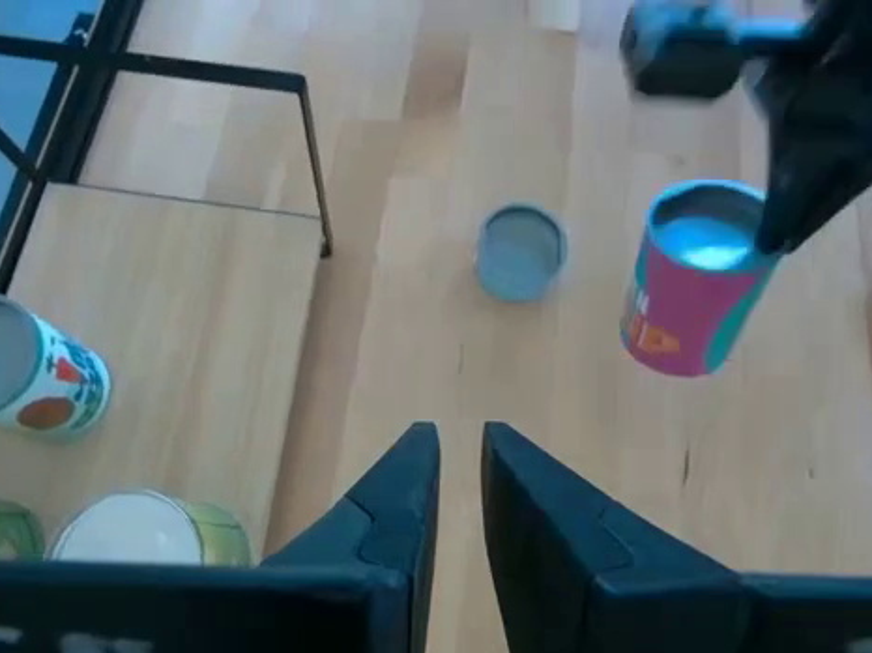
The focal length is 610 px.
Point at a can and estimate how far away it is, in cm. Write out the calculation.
Location: (6, 373)
Opposite edges: (2, 423), (24, 308)
Apparent span = sqrt((24 - 2)**2 + (423 - 308)**2) = 117 px
Actual span ~ 5.9 cm
Distance from the camera = focal length * actual span / apparent span = 610 * 5.9 / 117 = 30.8 cm
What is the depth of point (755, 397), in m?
0.438
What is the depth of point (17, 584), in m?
0.035
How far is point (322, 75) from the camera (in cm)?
51.4
